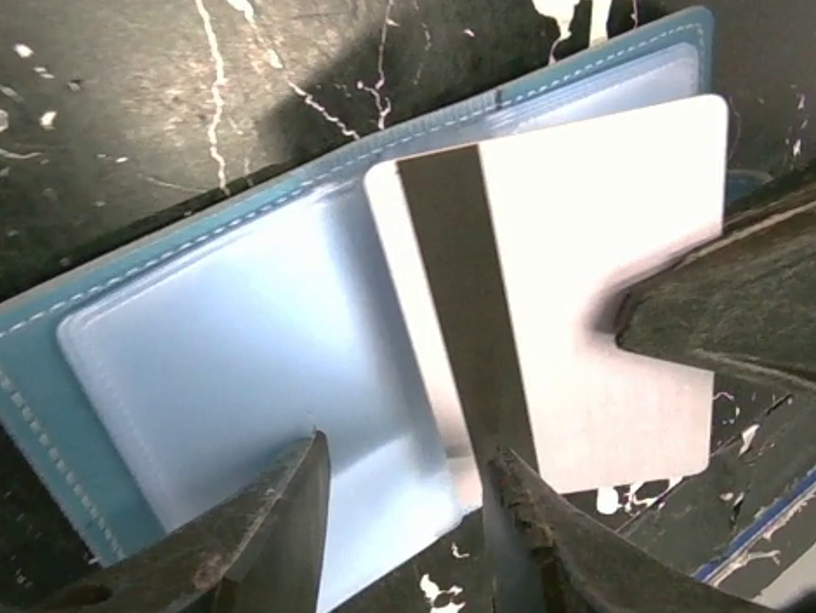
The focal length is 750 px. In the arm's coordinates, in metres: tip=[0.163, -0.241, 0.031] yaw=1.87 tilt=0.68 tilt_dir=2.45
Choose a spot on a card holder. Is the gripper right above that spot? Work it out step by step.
Card holder: pixel (207, 346)
Spot straight below the gripper: (376, 430)
Gap right in the picture ~ -0.031 m
Gap up in the picture ~ 0.028 m
Picture right, in the arm's axes = (cos(yaw), sin(yaw)) = (cos(1.87), sin(1.87)) = (-0.295, 0.956)
Picture up, in the arm's axes = (-sin(yaw), cos(yaw)) = (-0.956, -0.295)
Move = gap right * picture right + gap up * picture up = -0.031 * (-0.295, 0.956) + 0.028 * (-0.956, -0.295) = (-0.018, -0.038) m
Target = tip + move = (0.163, -0.241) + (-0.018, -0.038) = (0.145, -0.279) m
Length of the move = sqrt((-0.018)**2 + (-0.038)**2) = 0.042 m
Lined up (within 0.02 m)? 0.042 >= 0.02, so no
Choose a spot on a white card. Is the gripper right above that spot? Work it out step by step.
White card: pixel (606, 183)
Spot straight below the gripper: (376, 430)
Gap right in the picture ~ 0.023 m
Gap up in the picture ~ 0.056 m
Picture right, in the arm's axes = (cos(yaw), sin(yaw)) = (cos(1.87), sin(1.87)) = (-0.295, 0.956)
Picture up, in the arm's axes = (-sin(yaw), cos(yaw)) = (-0.956, -0.295)
Move = gap right * picture right + gap up * picture up = 0.023 * (-0.295, 0.956) + 0.056 * (-0.956, -0.295) = (-0.060, 0.005) m
Target = tip + move = (0.163, -0.241) + (-0.060, 0.005) = (0.103, -0.236) m
Length of the move = sqrt((-0.060)**2 + 0.005**2) = 0.060 m
Lined up (within 0.02 m)? 0.060 >= 0.02, so no
